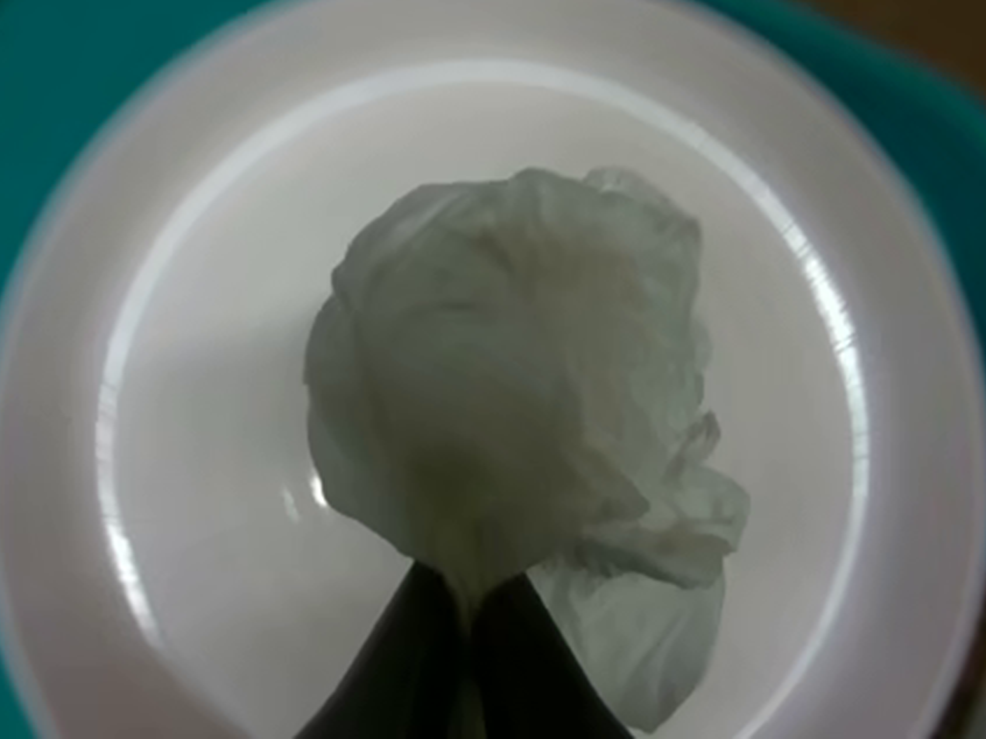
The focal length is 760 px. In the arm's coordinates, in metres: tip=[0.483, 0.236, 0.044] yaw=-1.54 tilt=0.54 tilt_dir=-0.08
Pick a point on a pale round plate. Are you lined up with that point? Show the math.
Pale round plate: pixel (187, 588)
Spot straight below the gripper: (448, 535)
Offset right in the picture ≈ -0.046 m
Offset up in the picture ≈ -0.010 m
Picture right, in the arm's axes = (cos(yaw), sin(yaw)) = (cos(-1.54), sin(-1.54)) = (0.031, -1.000)
Picture up, in the arm's axes = (-sin(yaw), cos(yaw)) = (1.000, 0.031)
Move = offset right × picture right + offset up × picture up = -0.046 × (0.031, -1.000) + (-0.010) × (1.000, 0.031) = (-0.011, 0.046) m
Target = tip + move = (0.483, 0.236) + (-0.011, 0.046) = (0.472, 0.282) m
Length of the move = √((-0.011)² + 0.046²) = 0.047 m
Lined up (within 0.02 m)? 0.047 ≥ 0.02, so no
